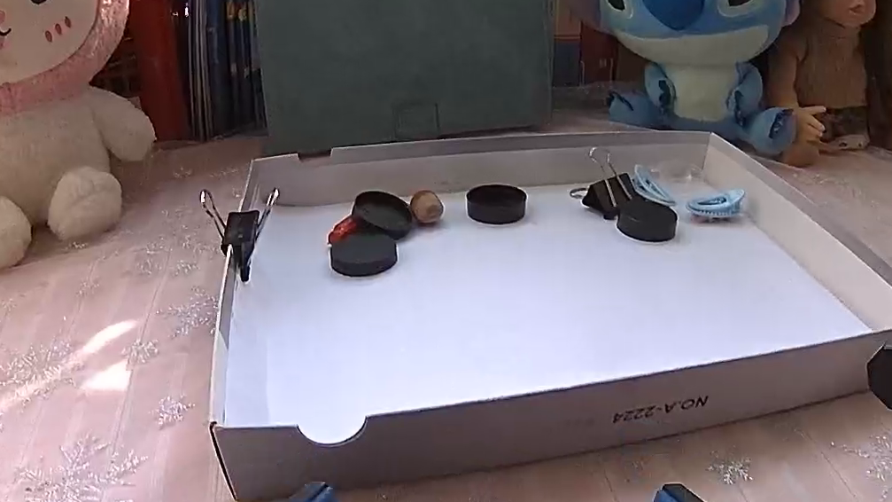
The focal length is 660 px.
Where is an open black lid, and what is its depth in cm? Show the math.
Position in the image: (383, 213)
Opposite edges: (355, 200), (415, 226)
Size in the image = √((415 - 355)² + (226 - 200)²) = 65 px
Physical size ≈ 3.6 cm
Depth = focal length × physical size / size in the image = 660 × 3.6 / 65 = 36.6 cm
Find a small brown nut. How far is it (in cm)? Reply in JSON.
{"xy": [426, 207], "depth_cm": 35.4}
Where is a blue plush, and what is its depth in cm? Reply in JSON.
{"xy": [690, 33], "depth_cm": 44.0}
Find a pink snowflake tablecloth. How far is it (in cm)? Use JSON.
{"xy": [16, 396], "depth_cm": 23.5}
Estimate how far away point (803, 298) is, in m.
0.32
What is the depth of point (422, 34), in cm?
44.5
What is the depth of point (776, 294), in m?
0.33
